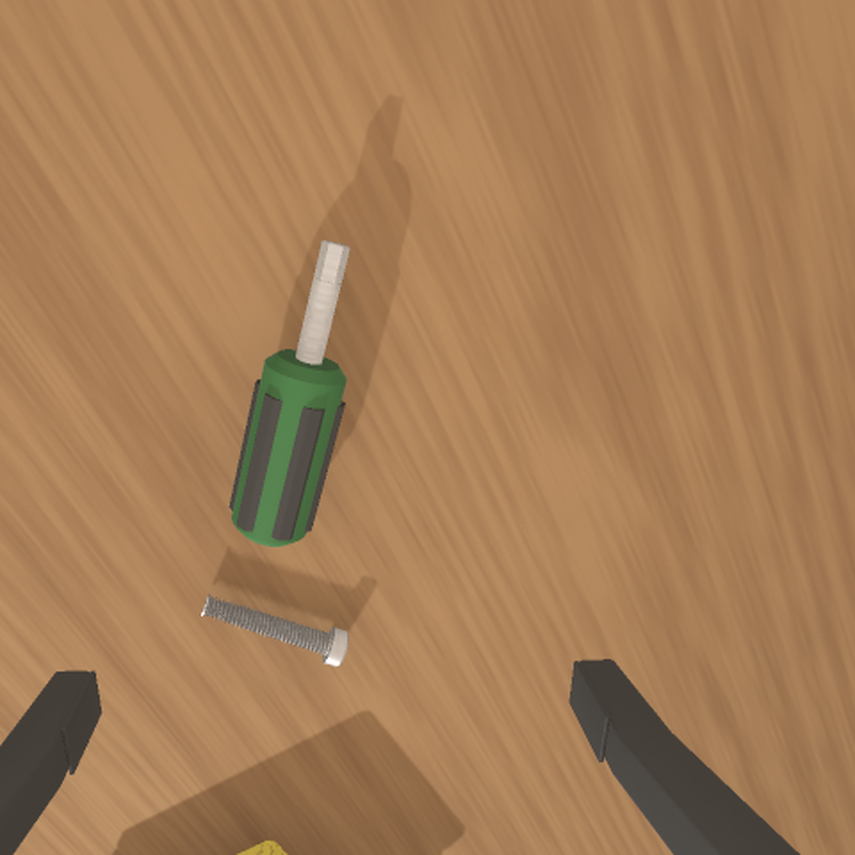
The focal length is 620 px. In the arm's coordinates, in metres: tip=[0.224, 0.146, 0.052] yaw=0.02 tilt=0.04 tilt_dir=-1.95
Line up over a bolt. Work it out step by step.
Bolt: at (282, 629)
Going straight down, the gripper lands at: (336, 490)
Gap right in the picture ≈ -0.020 m
Gap up in the picture ≈ -0.049 m
Picture right, in the arm's axes = (cos(yaw), sin(yaw)) = (cos(0.02), sin(0.02)) = (1.000, 0.020)
Picture up, in the arm's axes = (-sin(yaw), cos(yaw)) = (-0.020, 1.000)
Move = gap right × picture right + gap up × picture up = -0.020 × (1.000, 0.020) + (-0.049) × (-0.020, 1.000) = (-0.019, -0.049) m
Target = tip + move = (0.224, 0.146) + (-0.019, -0.049) = (0.205, 0.097) m
Distance to move = √((-0.019)² + (-0.049)²) = 0.053 m
Lined up already (within 0.02 m)? 0.053 ≥ 0.02, so no
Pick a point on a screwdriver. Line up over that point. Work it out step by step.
Screwdriver: at (293, 423)
Going straight down, the gripper lands at: (336, 490)
Gap right in the picture ≈ -0.011 m
Gap up in the picture ≈ 0.033 m
Picture right, in the arm's axes = (cos(yaw), sin(yaw)) = (cos(0.02), sin(0.02)) = (1.000, 0.020)
Picture up, in the arm's axes = (-sin(yaw), cos(yaw)) = (-0.020, 1.000)
Move = gap right × picture right + gap up × picture up = -0.011 × (1.000, 0.020) + 0.033 × (-0.020, 1.000) = (-0.012, 0.033) m
Target = tip + move = (0.224, 0.146) + (-0.012, 0.033) = (0.212, 0.179) m
Distance to move = √((-0.012)² + 0.033²) = 0.035 m
Lined up already (within 0.02 m)? 0.035 ≥ 0.02, so no
